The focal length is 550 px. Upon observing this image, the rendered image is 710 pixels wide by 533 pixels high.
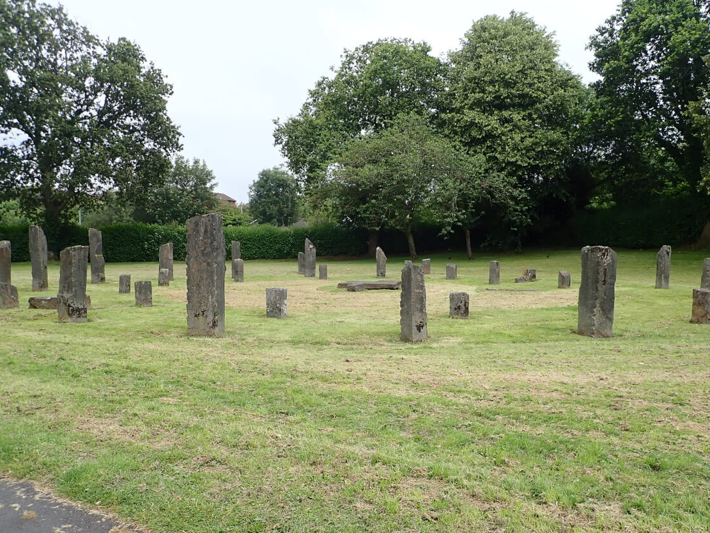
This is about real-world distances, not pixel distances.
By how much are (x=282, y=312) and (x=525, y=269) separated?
1762 cm

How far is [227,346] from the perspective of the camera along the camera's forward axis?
903 centimetres

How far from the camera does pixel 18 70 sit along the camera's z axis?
31.1 metres

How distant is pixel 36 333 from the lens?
992cm

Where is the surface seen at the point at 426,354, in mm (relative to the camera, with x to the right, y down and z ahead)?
(1117, 1364, 8544)

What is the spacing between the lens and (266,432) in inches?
205

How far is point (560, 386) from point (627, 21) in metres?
30.0

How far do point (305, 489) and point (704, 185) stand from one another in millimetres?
27245

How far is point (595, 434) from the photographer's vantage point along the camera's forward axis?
5060mm

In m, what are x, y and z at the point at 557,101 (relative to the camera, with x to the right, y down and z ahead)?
(11.51, -9.36, 30.94)

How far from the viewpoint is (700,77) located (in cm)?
2778

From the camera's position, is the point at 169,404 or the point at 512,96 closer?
the point at 169,404

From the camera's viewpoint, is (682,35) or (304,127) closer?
(682,35)

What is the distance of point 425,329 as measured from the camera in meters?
9.65

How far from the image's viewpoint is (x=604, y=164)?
113ft

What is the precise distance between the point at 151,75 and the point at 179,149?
4.88 meters

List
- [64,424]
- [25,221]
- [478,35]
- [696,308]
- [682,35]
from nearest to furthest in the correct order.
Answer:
1. [64,424]
2. [696,308]
3. [682,35]
4. [478,35]
5. [25,221]

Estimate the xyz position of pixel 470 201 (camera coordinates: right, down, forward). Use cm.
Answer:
(653, -370, 3103)

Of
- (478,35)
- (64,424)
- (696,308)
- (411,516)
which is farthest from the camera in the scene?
(478,35)

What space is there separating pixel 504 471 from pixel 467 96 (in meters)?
30.9

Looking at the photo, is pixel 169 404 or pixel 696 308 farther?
pixel 696 308

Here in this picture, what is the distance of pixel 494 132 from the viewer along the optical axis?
30662mm

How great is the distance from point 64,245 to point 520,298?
3014cm
